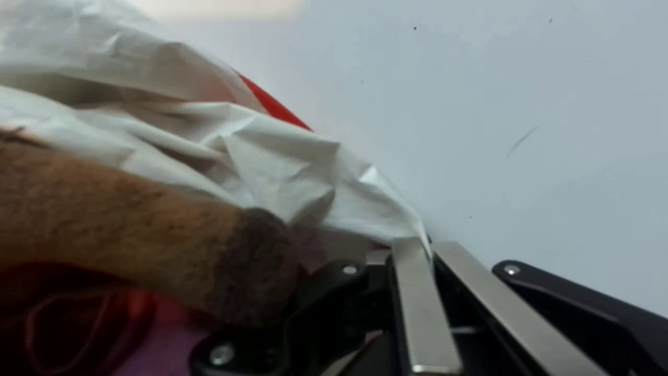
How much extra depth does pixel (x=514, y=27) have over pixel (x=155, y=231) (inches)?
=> About 2.7 inches further away.
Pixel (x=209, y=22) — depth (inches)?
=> I'd estimate 6.3 inches.
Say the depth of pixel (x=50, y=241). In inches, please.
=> Estimated at 3.4 inches.
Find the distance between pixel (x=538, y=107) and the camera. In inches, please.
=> Approximately 6.4 inches.
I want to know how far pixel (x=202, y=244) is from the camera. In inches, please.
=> Roughly 3.6 inches from the viewpoint.
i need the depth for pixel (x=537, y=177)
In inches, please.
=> Its depth is about 6.6 inches.
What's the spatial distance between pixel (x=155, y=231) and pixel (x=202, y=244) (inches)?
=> I get 0.5 inches.
